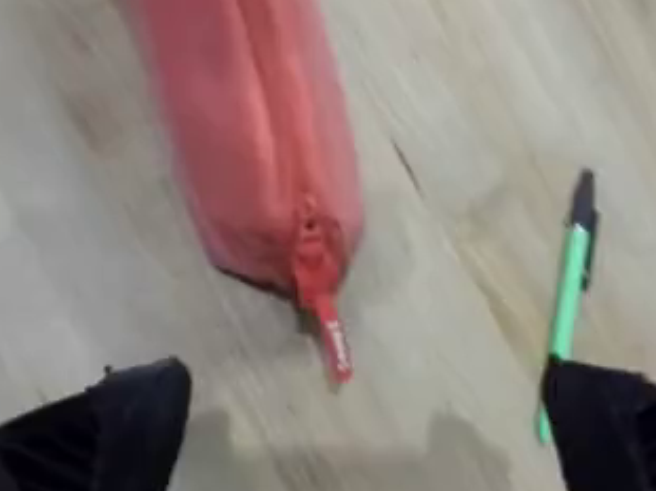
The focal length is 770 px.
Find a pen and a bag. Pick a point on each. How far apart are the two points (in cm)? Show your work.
Pen: pixel (581, 234), depth: about 40.8 cm
Bag: pixel (239, 57), depth: about 30.0 cm
Difference across the image: about 17.2 cm
Depth difference = 40.8 - 30.0 = 10.8 cm
Straight-line distance = sqrt(difference across the image^2 + depth difference^2) = sqrt(17.2^2 + 10.8^2) = 20.3 cm
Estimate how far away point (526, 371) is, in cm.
40.3
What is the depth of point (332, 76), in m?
0.328
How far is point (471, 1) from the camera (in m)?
0.416
